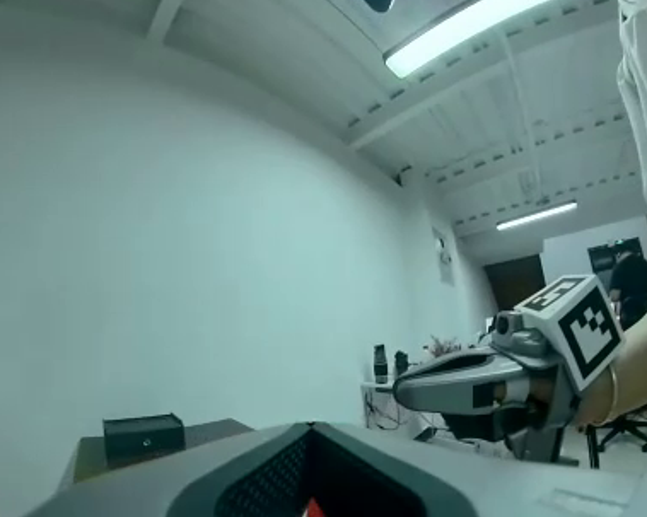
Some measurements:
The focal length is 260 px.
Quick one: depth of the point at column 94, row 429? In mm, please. Roughly 542mm from the viewpoint.
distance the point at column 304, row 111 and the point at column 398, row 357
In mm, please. About 1947mm apart.
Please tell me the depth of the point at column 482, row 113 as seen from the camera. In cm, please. The depth is 205.9cm.
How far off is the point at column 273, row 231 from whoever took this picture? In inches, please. Roughly 53.1in.
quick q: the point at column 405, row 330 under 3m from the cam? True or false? true
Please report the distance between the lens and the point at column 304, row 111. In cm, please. That's 197.4cm.
